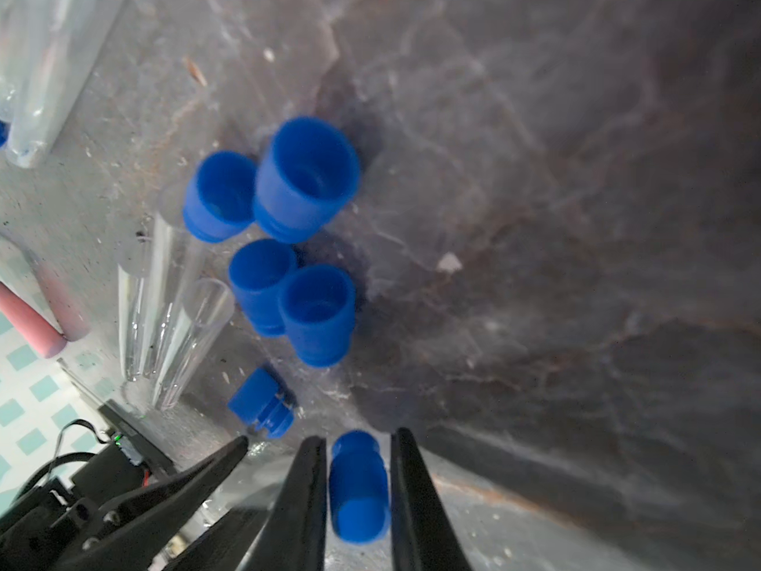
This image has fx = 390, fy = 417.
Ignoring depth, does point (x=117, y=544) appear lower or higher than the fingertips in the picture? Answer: lower
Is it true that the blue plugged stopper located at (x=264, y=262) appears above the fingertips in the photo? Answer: yes
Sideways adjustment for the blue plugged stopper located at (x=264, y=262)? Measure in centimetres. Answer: left 2 centimetres
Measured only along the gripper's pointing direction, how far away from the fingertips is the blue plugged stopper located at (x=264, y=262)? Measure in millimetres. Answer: 14 millimetres
